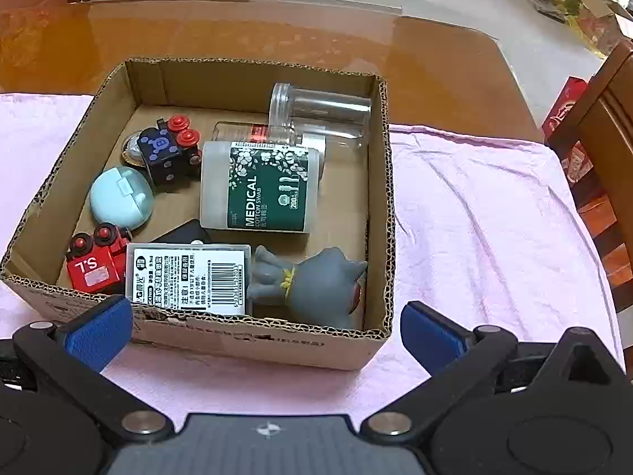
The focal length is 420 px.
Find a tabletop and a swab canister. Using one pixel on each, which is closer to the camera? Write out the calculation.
Tabletop: at (225, 27), depth ≈ 54.1 cm
Swab canister: at (259, 188), depth ≈ 29.1 cm
Depths: 29.1 < 54.1
Closer: swab canister
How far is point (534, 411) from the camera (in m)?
0.05
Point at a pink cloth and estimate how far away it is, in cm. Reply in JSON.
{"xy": [477, 224], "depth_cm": 34.7}
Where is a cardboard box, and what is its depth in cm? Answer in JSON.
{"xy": [221, 325], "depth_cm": 22.3}
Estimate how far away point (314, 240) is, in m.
0.33
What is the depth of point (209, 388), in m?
0.27
